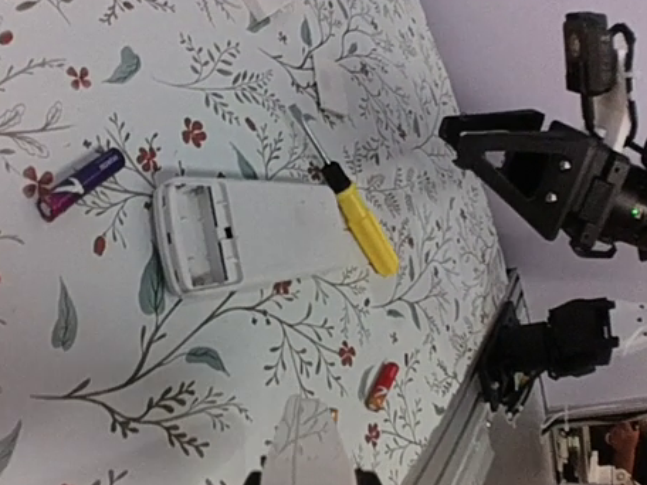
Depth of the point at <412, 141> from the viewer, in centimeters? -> 48.9
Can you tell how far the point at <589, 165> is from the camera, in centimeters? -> 25.1
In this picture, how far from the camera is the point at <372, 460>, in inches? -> 12.1
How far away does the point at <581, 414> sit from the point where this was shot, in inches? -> 29.6
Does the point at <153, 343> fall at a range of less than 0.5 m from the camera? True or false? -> true
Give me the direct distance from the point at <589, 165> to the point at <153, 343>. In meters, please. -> 0.249
